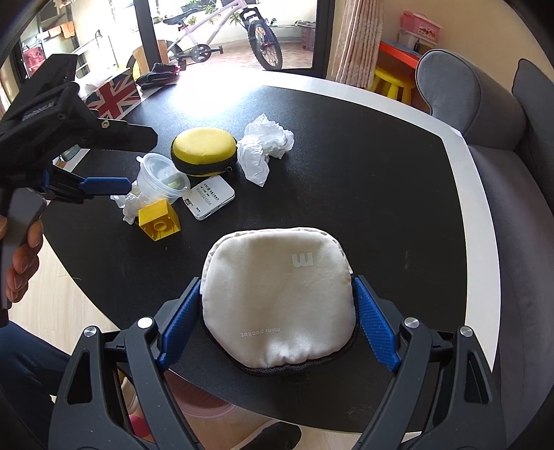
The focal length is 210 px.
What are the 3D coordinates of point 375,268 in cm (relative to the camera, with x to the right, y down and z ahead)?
(8.8, 3.8, 17.2)

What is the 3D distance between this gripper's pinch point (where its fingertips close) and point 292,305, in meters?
0.03

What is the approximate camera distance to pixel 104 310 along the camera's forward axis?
0.482 feet

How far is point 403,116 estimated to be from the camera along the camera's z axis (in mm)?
311

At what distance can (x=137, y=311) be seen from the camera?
0.15 metres

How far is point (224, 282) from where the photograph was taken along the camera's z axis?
10.1 centimetres

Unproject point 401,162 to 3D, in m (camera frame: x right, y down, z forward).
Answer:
(0.167, -0.083, 0.242)

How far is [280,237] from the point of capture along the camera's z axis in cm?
11.2

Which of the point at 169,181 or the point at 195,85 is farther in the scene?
the point at 195,85

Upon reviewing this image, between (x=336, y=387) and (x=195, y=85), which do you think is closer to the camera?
(x=336, y=387)

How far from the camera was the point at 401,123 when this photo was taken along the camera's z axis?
0.971 feet

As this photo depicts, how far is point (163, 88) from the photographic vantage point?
393 millimetres

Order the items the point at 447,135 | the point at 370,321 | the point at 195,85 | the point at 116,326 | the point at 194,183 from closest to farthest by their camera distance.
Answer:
1. the point at 370,321
2. the point at 116,326
3. the point at 194,183
4. the point at 447,135
5. the point at 195,85

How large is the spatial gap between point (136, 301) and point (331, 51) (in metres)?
1.55

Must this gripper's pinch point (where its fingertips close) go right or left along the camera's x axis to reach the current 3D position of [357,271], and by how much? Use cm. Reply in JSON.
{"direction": "right", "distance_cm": 6.8}

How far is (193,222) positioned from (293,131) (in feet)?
0.58

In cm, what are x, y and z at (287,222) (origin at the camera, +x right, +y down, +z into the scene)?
(1.0, -0.2, 19.6)

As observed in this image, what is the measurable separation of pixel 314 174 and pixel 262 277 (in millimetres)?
155

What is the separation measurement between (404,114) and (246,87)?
31.2 cm

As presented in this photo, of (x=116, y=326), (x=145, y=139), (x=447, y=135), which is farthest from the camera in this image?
(x=447, y=135)

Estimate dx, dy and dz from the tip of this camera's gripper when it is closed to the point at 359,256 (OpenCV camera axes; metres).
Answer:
(0.072, -0.008, 0.049)

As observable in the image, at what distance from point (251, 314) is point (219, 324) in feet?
0.06

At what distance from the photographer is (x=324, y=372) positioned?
0.425ft

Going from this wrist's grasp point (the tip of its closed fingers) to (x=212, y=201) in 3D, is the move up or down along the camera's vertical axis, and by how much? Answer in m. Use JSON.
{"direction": "up", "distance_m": 0.059}

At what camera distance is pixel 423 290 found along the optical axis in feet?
0.52

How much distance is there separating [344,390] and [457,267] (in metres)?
0.17
